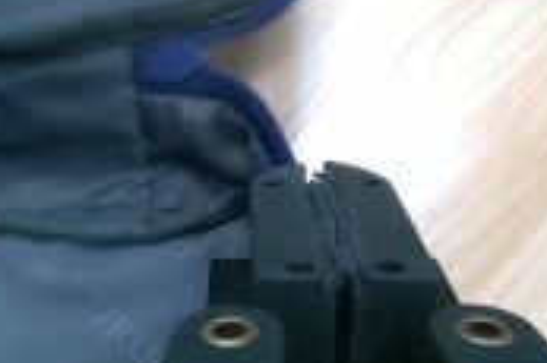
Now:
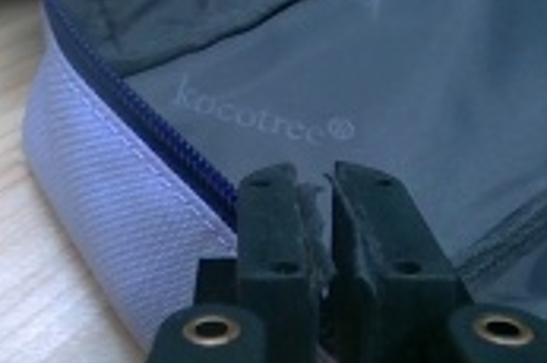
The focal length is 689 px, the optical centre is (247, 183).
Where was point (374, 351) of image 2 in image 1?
on the gripper
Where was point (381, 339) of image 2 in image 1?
on the gripper
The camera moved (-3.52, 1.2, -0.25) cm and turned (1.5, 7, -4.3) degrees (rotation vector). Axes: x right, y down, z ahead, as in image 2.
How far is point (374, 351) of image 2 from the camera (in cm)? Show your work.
In image 1: it moves with the camera, so can't triangulate
Estimated depth ≈ 7.8 cm
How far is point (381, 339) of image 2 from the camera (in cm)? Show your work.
In image 1: it moves with the camera, so can't triangulate
Estimated depth ≈ 7.7 cm
